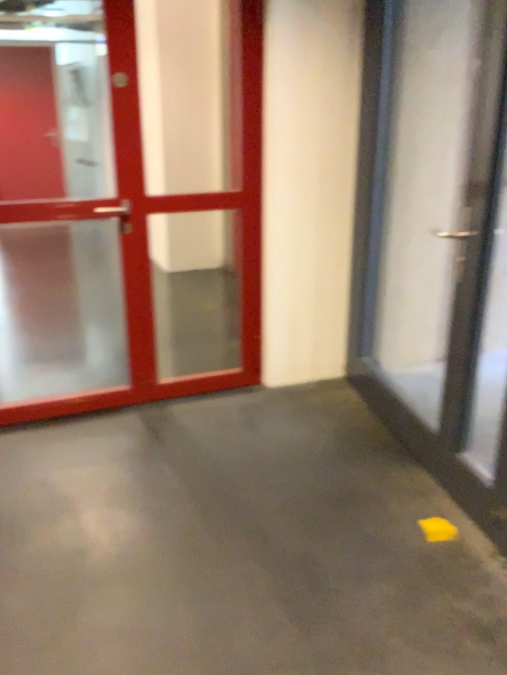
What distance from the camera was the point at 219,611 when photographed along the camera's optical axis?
6.94 feet

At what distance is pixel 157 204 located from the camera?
3.20 m

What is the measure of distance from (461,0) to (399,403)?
6.52ft

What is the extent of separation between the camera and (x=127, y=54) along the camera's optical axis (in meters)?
2.91

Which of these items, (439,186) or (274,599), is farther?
(439,186)

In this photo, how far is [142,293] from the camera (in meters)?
3.32

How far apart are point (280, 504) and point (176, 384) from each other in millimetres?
1143

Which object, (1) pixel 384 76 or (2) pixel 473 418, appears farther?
(1) pixel 384 76

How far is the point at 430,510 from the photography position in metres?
2.60

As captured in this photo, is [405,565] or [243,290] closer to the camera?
[405,565]

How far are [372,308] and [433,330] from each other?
457 mm

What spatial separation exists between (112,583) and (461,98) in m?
2.80

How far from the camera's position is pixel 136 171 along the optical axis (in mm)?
3113

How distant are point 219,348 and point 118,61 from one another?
196 cm

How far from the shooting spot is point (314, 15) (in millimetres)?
3090

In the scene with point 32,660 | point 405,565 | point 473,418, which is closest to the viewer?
point 32,660

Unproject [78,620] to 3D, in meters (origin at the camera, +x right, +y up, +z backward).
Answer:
(-0.55, -0.89, -2.08)

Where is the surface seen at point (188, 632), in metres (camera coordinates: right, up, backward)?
(-0.20, -0.91, -2.03)

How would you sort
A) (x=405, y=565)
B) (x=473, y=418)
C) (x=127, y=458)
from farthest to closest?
(x=127, y=458) → (x=473, y=418) → (x=405, y=565)

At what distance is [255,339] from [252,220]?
2.17ft

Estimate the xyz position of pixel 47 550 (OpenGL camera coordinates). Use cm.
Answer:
(-75, -77, -239)

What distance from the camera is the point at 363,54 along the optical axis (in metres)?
3.20

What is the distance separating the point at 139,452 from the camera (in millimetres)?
3020
